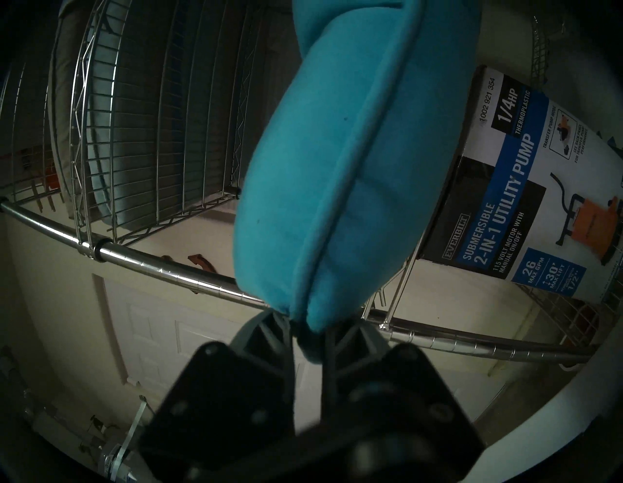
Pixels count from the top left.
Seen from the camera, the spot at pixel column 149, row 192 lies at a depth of 368 millimeters.
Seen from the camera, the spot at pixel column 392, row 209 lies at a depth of 80 millimeters.
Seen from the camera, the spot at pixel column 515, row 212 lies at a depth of 215 millimeters.
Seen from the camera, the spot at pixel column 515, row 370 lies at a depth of 784 millimeters.
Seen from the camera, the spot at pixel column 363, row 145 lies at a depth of 69 millimeters.
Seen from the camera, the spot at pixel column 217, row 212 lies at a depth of 781 millimeters.
